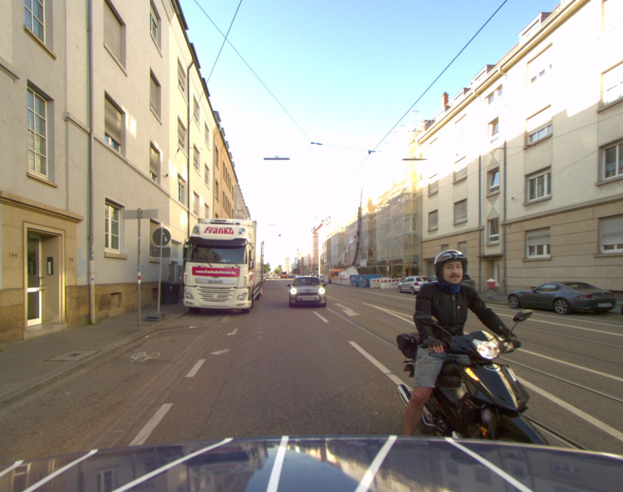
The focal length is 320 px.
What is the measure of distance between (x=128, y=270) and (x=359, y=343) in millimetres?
8825

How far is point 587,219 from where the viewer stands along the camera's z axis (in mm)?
16228

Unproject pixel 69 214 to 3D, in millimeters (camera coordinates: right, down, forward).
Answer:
(-6324, -799, 7890)

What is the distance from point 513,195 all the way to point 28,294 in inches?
940

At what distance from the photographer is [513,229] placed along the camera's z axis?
67.9 feet

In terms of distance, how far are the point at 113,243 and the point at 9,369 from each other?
6.77m

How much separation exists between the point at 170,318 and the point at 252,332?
13.0 feet

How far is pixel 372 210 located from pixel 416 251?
52.1 ft

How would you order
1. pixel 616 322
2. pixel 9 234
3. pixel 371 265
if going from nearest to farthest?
pixel 9 234, pixel 616 322, pixel 371 265

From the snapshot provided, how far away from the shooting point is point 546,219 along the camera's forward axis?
1845 cm

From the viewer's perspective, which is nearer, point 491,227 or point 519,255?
point 519,255

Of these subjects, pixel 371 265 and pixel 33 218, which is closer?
pixel 33 218

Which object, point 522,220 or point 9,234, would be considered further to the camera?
point 522,220

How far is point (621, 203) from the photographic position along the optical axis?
14.9m

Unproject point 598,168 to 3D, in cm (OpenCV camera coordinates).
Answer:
(1283, -339, 1597)

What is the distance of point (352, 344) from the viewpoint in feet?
24.0

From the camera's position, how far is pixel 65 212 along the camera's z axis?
7.78 m

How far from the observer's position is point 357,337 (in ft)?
26.5

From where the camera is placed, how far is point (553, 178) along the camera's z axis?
18221mm

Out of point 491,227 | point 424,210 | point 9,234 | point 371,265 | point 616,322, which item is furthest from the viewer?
point 371,265

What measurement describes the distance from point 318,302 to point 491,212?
15.4m

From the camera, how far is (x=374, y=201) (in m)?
43.6

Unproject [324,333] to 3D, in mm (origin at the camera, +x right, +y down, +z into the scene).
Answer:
(322, 2425, 8625)
